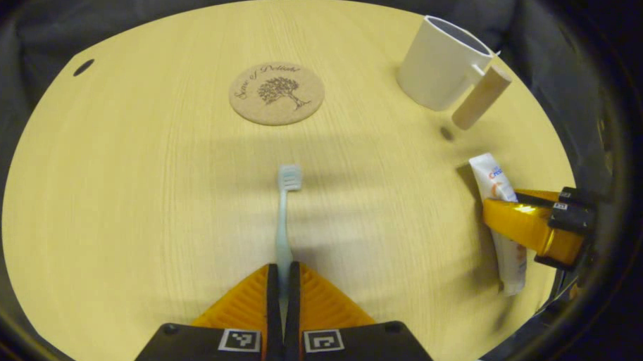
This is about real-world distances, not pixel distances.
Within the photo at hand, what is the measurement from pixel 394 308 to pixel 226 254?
0.497 ft

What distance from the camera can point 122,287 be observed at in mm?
121

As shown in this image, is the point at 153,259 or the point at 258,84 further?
the point at 258,84

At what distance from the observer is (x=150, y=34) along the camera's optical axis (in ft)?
0.865

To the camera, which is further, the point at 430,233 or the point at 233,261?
the point at 430,233

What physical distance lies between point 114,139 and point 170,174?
10.9cm

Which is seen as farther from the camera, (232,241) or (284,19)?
(284,19)

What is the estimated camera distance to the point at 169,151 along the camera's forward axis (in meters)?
0.180

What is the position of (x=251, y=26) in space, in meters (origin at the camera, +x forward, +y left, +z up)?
(0.286, 0.105, 0.301)

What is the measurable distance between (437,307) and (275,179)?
0.682 ft

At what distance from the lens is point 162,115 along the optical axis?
194mm

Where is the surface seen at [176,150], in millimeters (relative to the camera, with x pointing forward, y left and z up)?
(182, 138, 32)

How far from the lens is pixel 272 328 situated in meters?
0.076

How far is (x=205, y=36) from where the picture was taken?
26.3cm

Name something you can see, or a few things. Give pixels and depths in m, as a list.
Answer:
- toothbrush (284, 228): 0.170 m

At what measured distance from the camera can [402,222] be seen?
0.618ft

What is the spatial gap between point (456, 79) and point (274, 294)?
0.882 ft

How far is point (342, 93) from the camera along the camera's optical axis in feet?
0.776
